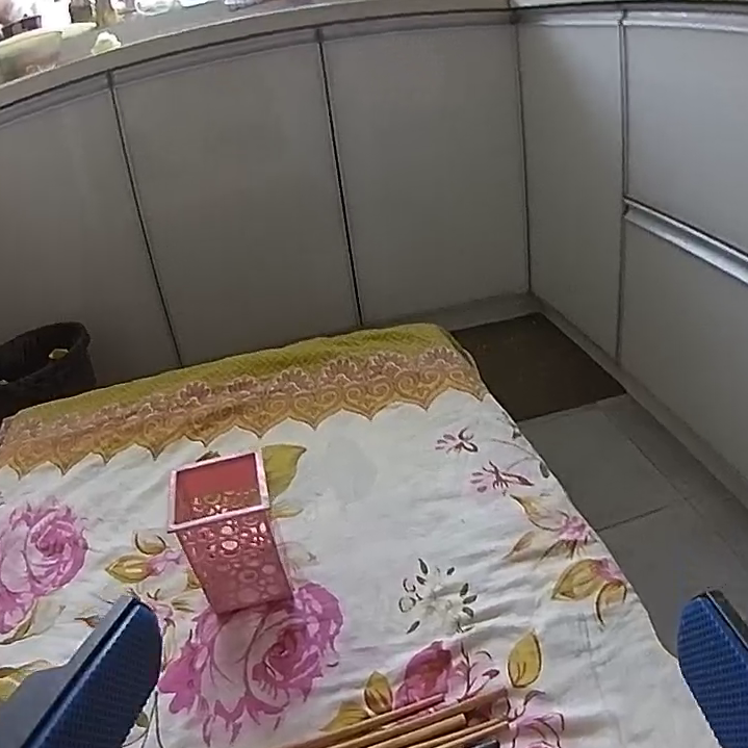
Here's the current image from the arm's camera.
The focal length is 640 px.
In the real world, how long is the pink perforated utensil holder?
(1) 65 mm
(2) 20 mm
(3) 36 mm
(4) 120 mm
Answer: (4) 120 mm
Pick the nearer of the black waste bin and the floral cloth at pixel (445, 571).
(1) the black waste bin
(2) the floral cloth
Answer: (2) the floral cloth
